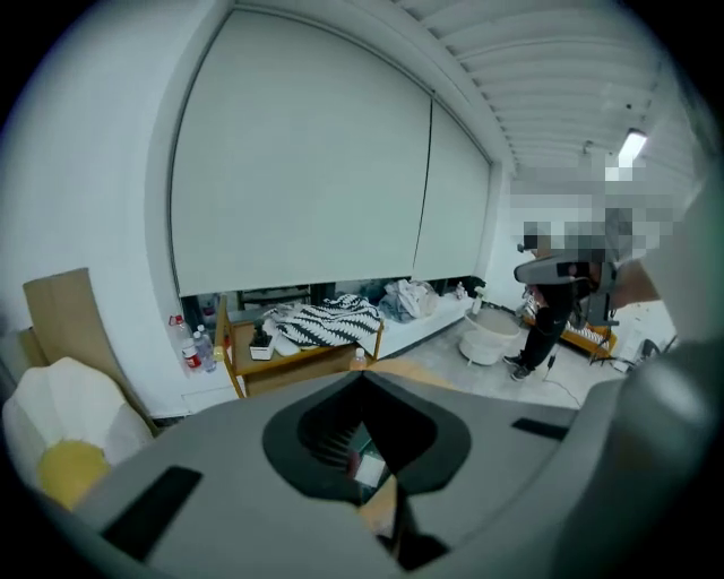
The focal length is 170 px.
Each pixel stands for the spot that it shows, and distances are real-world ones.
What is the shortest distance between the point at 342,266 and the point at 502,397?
1.807 meters

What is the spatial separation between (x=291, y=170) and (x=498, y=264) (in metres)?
3.784

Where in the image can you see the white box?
[364,465]

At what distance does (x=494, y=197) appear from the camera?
220.3 cm

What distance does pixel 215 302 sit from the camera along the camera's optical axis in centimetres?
110.5

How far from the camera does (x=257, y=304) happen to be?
4.817 feet

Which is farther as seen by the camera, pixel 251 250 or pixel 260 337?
pixel 251 250

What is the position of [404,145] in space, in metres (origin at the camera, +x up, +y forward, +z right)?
(1.140, 1.088, 0.341)

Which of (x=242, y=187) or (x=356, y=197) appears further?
(x=356, y=197)

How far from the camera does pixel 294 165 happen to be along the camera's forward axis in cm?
76.8

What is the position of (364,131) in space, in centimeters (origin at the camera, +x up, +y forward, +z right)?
(104.6, 88.9, 2.4)

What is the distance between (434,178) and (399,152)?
20.42 inches

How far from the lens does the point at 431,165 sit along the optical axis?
1.323 metres

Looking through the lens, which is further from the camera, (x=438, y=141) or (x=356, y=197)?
(x=438, y=141)

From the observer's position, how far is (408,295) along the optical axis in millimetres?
1519

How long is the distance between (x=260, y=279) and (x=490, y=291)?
4090 mm

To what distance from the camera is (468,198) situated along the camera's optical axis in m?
1.893

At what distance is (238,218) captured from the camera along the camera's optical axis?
712mm
